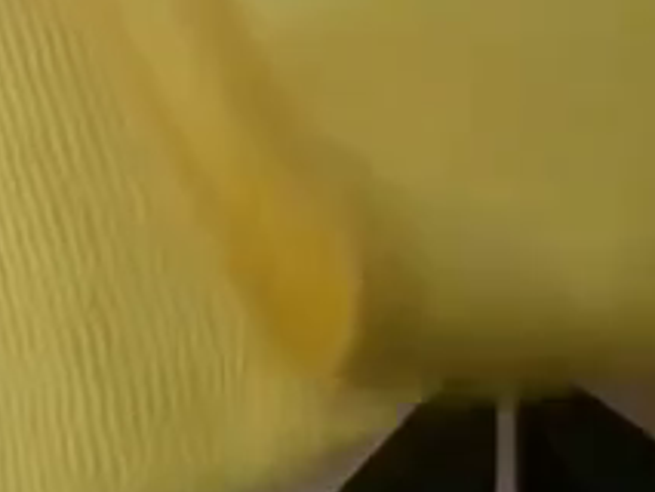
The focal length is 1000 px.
Camera distance of the spot at (441, 26)? Answer in cm. Tell me briefly.
Estimated at 11.7 centimeters.
What's the spatial distance between the spot at (179, 293) and the spot at (441, 26)? Answer in cm. Tell me briefly.
About 4.6 centimeters.
Report the depth value at the spot at (179, 293). Answer in cm. Tell me briefly.
About 12.8 centimeters.
